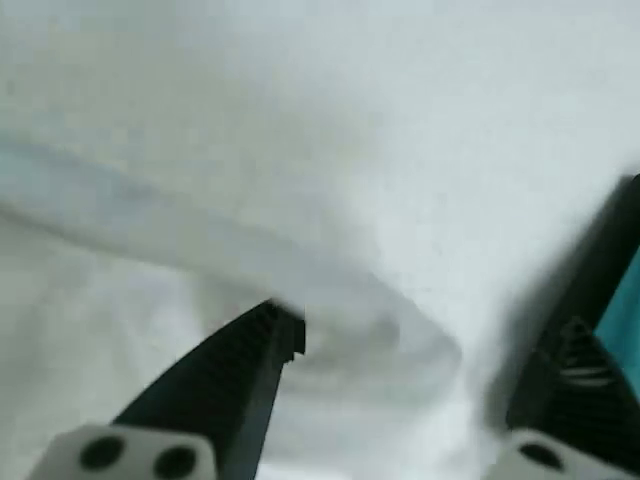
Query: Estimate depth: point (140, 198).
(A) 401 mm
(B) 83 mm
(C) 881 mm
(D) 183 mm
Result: D
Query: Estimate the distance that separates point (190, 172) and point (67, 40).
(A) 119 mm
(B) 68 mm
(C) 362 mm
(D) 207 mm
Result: B
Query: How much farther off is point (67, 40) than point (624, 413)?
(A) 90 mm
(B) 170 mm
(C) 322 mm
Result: A
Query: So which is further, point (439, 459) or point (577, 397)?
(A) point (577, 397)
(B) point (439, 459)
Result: B
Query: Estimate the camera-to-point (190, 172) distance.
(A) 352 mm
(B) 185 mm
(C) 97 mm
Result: B
